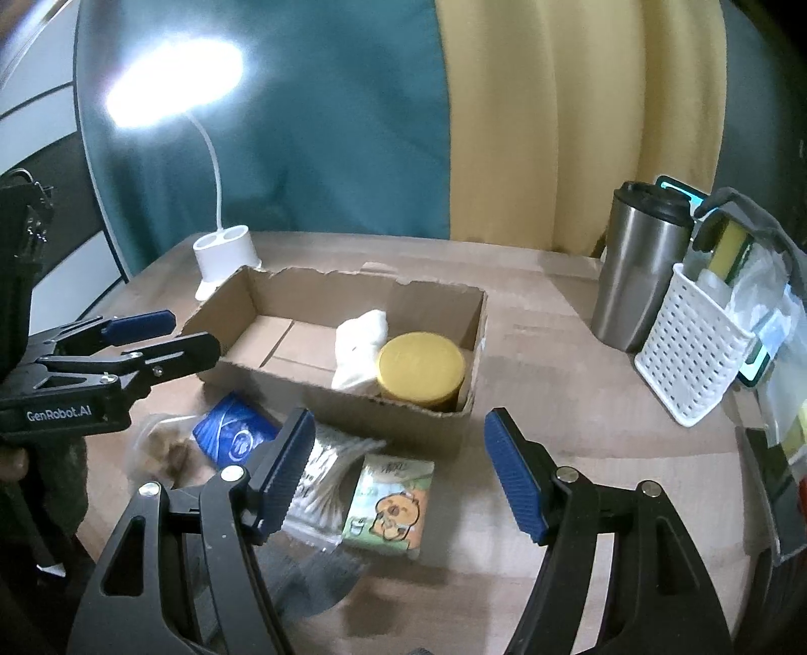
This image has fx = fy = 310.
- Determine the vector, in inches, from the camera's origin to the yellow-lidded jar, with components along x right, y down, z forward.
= (0.5, 1.0, 7.4)
